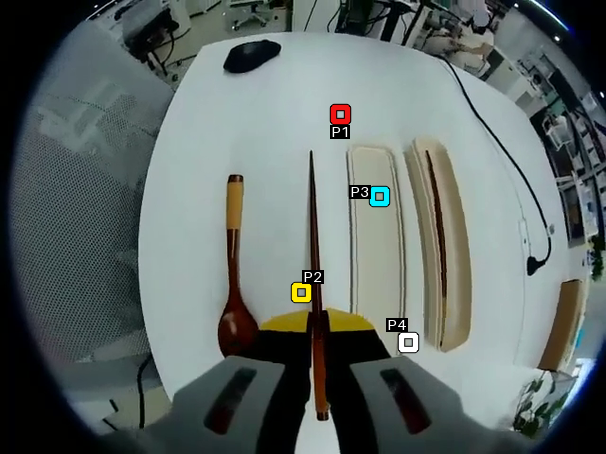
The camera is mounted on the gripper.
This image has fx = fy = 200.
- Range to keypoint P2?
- 17.2 cm
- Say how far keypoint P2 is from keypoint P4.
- 13.2 cm
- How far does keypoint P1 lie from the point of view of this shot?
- 22.4 cm
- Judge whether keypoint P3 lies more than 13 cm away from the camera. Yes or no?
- Yes
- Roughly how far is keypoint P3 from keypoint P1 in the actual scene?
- 11.7 cm
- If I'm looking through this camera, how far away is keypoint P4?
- 16.8 cm
